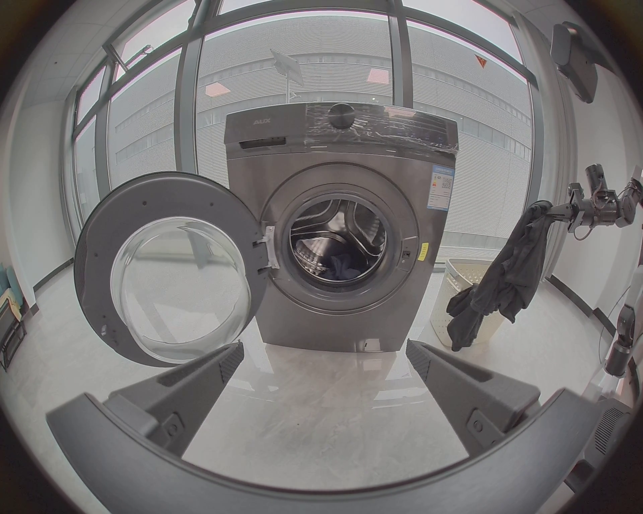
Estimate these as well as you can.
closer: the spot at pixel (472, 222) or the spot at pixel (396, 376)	the spot at pixel (396, 376)
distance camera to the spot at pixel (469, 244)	1.241 m
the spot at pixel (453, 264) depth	0.708 m
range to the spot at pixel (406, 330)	0.583 m
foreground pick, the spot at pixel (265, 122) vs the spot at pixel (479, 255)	the spot at pixel (265, 122)
